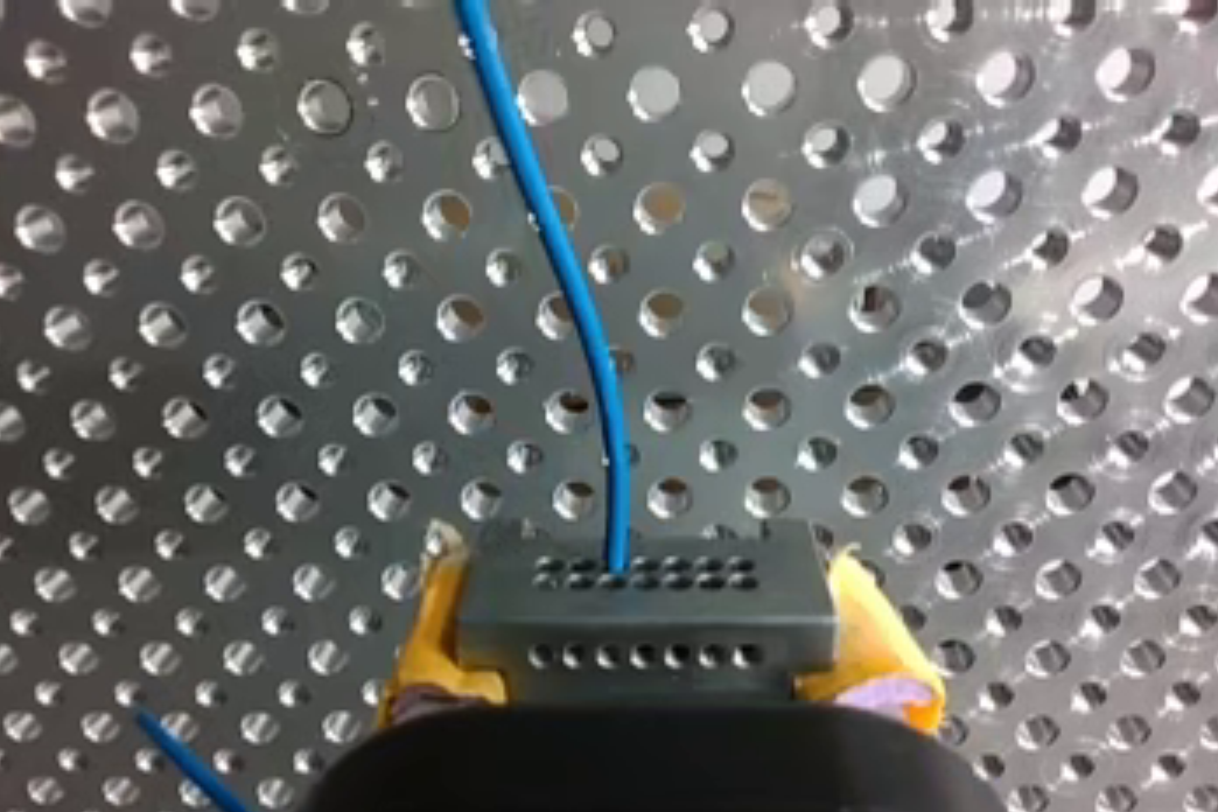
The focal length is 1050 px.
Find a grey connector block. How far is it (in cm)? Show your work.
Pixel: (701, 628)
Edges: (460, 612), (831, 612)
Apparent size = 831 - 460 = 371 px
Actual size ≈ 4.1 cm
Depth = focal length * actual size / apparent size = 1050 * 4.1 / 371 = 11.6 cm
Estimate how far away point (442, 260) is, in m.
0.202
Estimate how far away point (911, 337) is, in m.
0.203
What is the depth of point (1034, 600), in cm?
22.6
